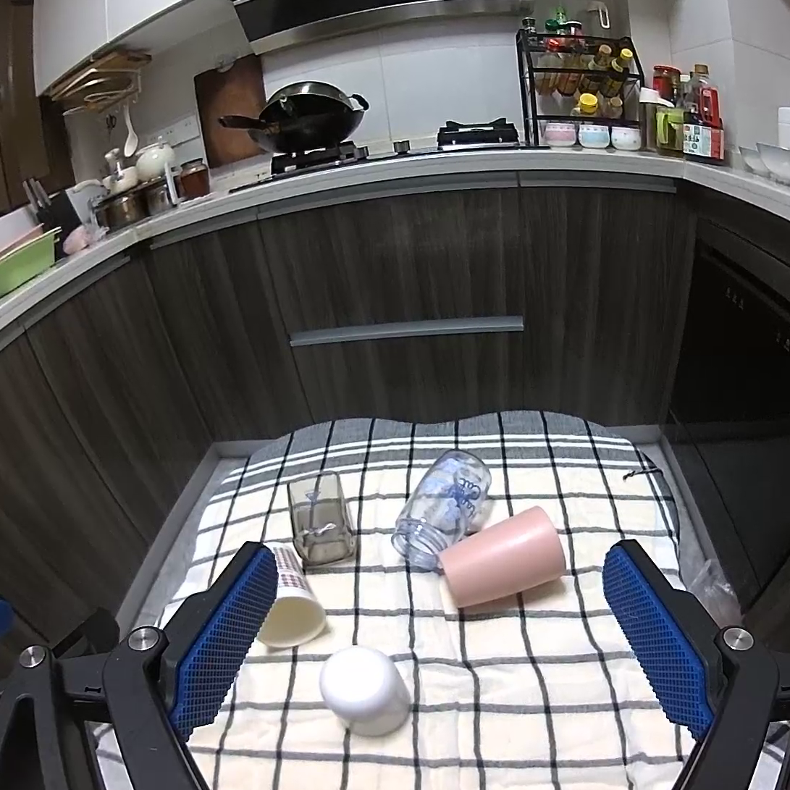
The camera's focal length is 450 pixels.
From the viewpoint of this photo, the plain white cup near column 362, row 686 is 29 cm away.
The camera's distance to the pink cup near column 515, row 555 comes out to 38 cm.
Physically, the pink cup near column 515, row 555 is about 11 cm in length.
